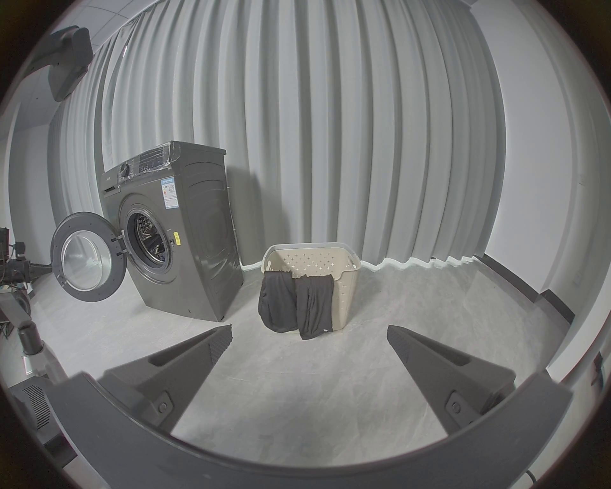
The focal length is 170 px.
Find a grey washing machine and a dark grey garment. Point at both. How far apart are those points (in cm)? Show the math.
Grey washing machine: at (166, 228), depth ≈ 54.0 cm
Dark grey garment: at (315, 291), depth ≈ 56.4 cm
Offset in the image plane ≈ 63.5 cm
Depth offset = 56.4 − 54.0 = 2.4 cm
Total distance = √(offset in the image plane² + depth offset²) = √(63.5² + 2.4²) = 63.5 cm
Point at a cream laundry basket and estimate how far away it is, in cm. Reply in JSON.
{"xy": [306, 258], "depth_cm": 82.1}
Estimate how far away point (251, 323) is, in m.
0.77
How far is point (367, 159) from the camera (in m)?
0.94
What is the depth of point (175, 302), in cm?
70.5
